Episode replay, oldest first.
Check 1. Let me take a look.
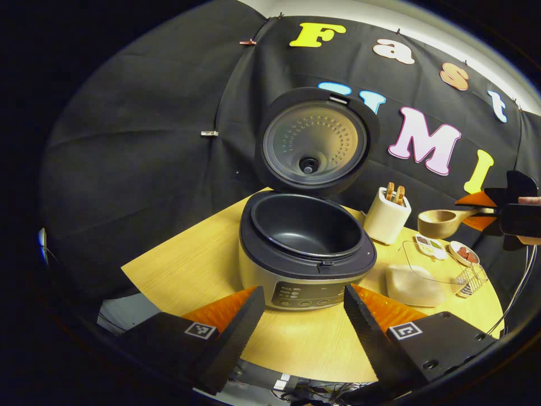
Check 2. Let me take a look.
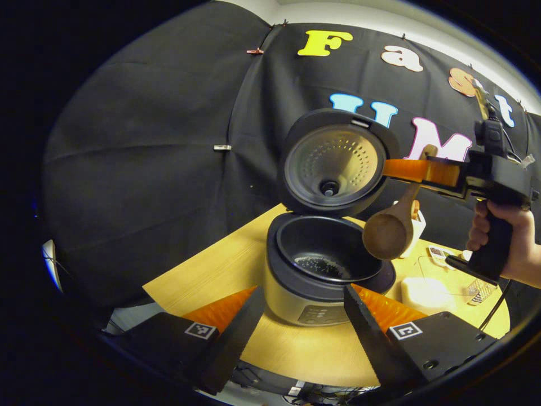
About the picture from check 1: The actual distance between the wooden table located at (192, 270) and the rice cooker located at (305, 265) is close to twenty-five centimetres.
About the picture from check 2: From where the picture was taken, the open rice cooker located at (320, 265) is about thirty-eight centimetres away.
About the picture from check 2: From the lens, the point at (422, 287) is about twenty-nine centimetres away.
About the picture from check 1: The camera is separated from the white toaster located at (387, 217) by forty-eight centimetres.
